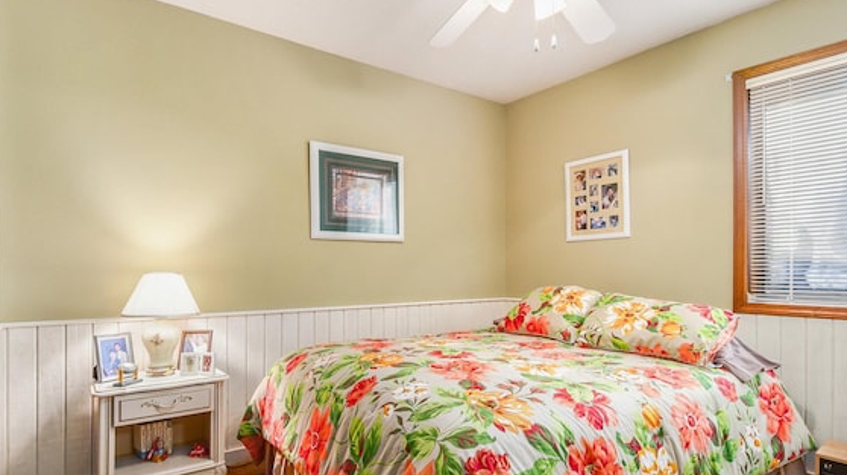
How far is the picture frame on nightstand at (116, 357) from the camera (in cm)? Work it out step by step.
Edge pixels: (110, 333), (110, 380)
True size ≈ 22.7 cm
Size in the image = 380 - 333 = 47 px
Focal length ≈ 470 px
Distance from the camera = focal length · true size / size in the image = 470 · 22.7 / 47 = 227.0 cm
